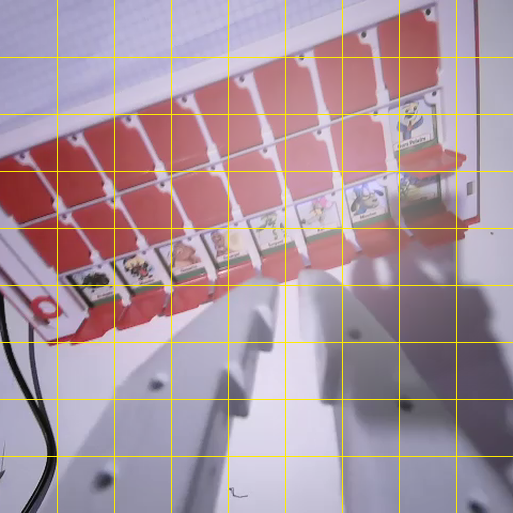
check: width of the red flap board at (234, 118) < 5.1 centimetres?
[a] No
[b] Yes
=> [b]
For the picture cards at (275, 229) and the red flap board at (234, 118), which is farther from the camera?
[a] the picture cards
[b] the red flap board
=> [a]
